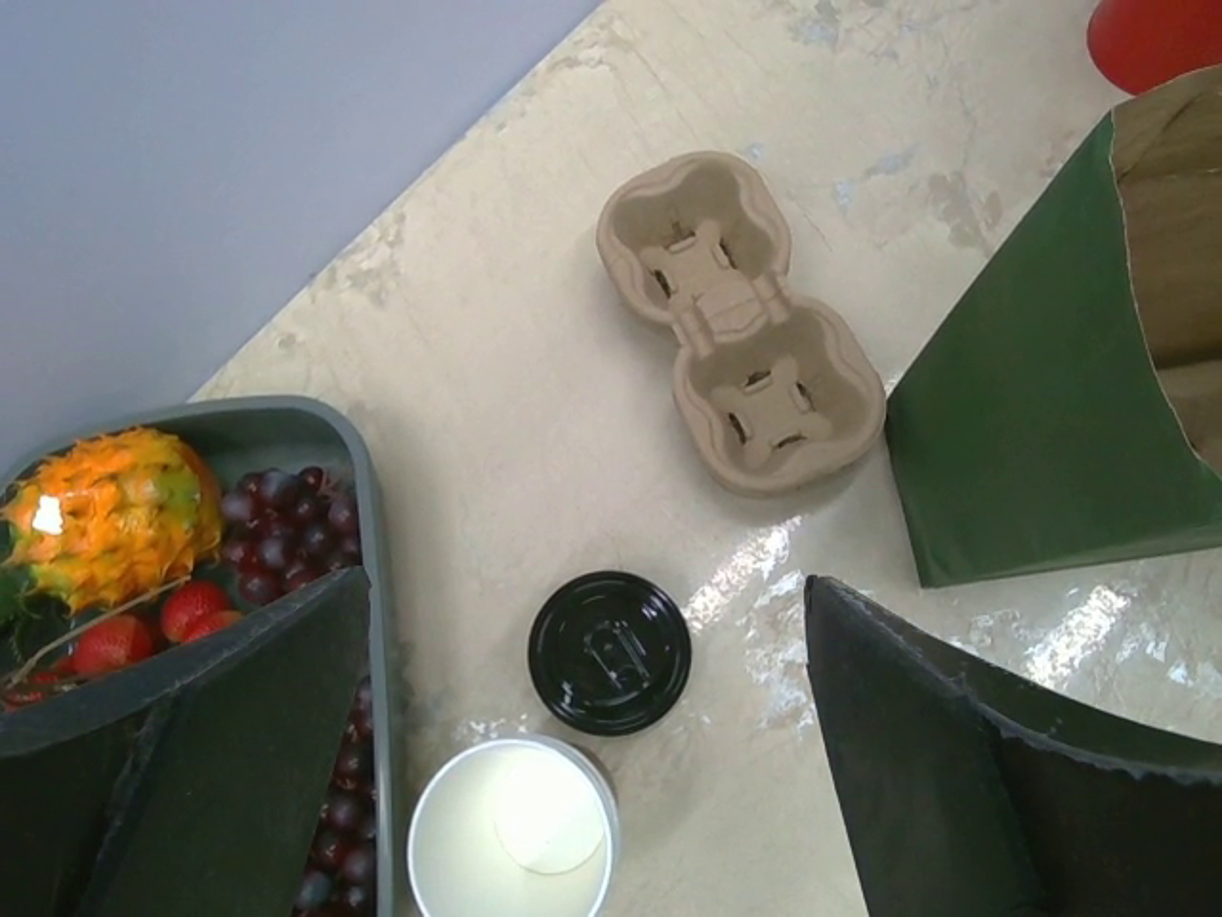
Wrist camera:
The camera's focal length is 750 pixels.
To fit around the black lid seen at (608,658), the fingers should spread 3.5 inches.
